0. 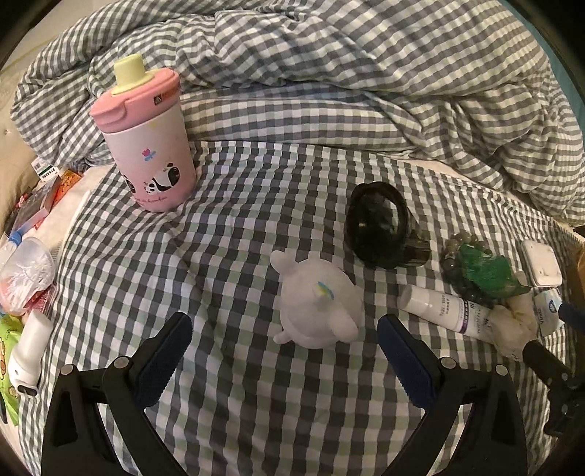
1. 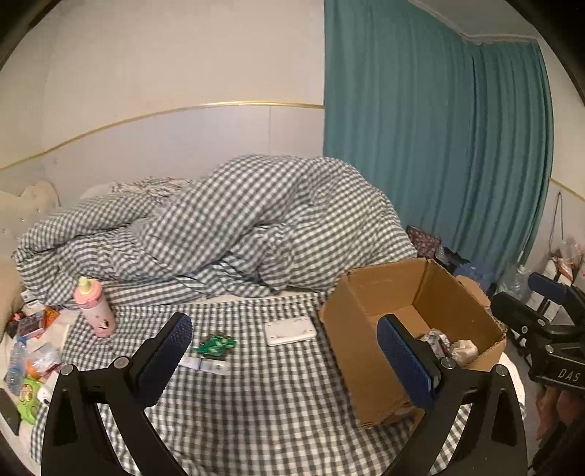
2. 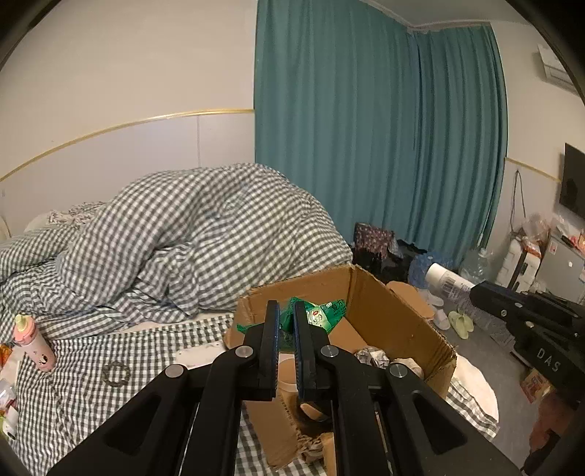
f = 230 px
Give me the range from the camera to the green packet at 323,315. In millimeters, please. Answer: The z-distance from the camera to the green packet at 323,315 is 144 millimetres.
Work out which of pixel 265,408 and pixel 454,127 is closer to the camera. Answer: Weighing pixel 265,408 against pixel 454,127 for camera distance, the nearer is pixel 265,408.
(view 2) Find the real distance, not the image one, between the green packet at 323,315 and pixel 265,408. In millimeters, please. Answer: The real-world distance between the green packet at 323,315 and pixel 265,408 is approximately 181 millimetres.
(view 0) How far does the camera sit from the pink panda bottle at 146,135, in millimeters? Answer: The range from the camera to the pink panda bottle at 146,135 is 140 millimetres.
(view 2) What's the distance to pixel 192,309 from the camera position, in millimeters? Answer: Seen from the camera, pixel 192,309 lies at a depth of 471 millimetres.
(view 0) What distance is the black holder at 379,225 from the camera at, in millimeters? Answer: The black holder at 379,225 is at a depth of 157 millimetres.
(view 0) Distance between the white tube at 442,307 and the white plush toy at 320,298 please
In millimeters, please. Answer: The real-world distance between the white tube at 442,307 and the white plush toy at 320,298 is approximately 110 millimetres.
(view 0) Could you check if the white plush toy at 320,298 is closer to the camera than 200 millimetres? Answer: yep
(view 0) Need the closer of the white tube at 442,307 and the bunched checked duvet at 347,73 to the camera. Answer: The white tube at 442,307 and the bunched checked duvet at 347,73 differ in depth, and the closer of them is the white tube.
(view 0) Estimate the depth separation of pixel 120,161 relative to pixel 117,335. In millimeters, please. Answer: The camera's distance to pixel 120,161 is greater than its distance to pixel 117,335 by 22 millimetres.
